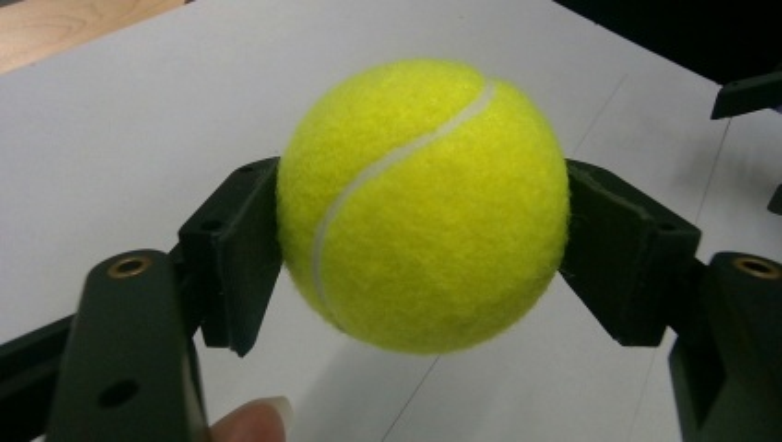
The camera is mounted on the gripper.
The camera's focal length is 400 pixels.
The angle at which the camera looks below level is 55°.
